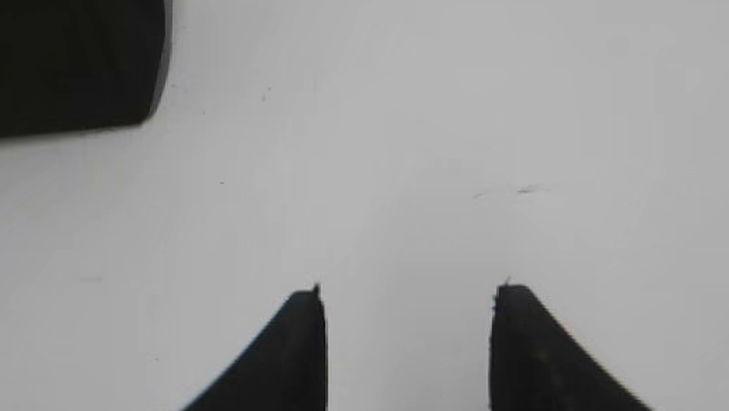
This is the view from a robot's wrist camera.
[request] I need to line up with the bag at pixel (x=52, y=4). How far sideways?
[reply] Left by 16.8 centimetres
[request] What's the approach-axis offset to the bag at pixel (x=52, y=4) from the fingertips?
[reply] About 24.8 centimetres
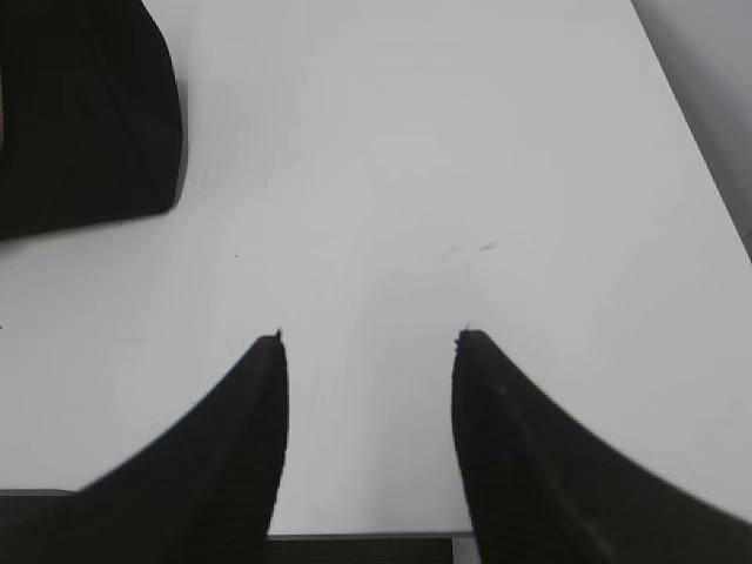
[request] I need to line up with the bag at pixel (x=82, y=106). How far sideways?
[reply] Left by 16.2 centimetres
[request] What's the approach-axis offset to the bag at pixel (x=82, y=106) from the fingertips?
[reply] About 24.7 centimetres
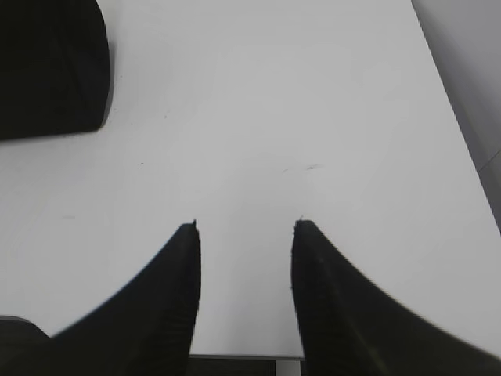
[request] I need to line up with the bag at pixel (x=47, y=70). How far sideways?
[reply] Left by 17.1 centimetres
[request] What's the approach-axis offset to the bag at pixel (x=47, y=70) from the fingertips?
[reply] About 25.1 centimetres
